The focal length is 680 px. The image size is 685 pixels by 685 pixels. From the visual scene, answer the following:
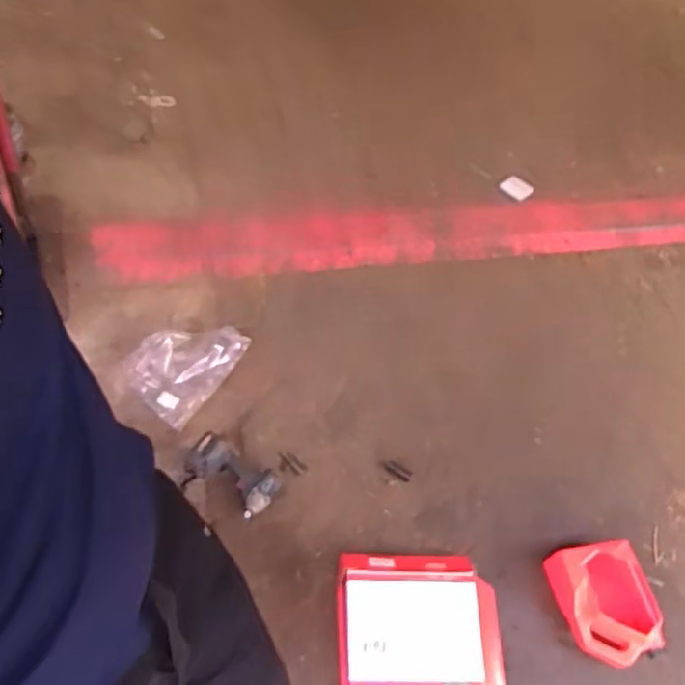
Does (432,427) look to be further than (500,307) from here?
No

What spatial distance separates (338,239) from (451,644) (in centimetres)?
127.8

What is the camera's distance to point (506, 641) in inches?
61.35

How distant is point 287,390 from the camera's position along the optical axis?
192.6cm

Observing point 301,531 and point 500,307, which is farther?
point 500,307

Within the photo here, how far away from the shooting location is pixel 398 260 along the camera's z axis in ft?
7.26

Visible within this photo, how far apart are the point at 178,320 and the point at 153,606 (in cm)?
147.3

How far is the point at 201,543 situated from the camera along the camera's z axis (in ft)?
2.32

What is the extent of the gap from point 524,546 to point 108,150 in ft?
6.16

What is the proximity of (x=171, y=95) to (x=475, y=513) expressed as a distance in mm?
1853

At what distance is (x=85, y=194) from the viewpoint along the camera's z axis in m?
2.34

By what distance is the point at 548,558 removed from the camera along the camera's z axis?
1.65 m

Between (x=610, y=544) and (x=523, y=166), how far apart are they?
1.51 m

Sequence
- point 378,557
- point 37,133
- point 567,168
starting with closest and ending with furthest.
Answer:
1. point 378,557
2. point 37,133
3. point 567,168

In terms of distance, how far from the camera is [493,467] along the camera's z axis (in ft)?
6.04

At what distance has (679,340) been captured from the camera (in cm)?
226.3

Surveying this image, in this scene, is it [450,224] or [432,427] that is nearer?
[432,427]

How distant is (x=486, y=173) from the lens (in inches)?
100.57

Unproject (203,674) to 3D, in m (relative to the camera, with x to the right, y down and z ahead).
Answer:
(-0.158, 0.377, 0.739)

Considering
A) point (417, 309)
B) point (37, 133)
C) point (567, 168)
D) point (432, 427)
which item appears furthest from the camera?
point (567, 168)

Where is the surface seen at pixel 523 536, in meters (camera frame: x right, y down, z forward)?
(0.455, 0.490, 1.706)

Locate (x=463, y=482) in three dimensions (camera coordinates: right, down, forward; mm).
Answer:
(320, 374, 1803)

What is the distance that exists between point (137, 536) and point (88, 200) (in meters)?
2.04
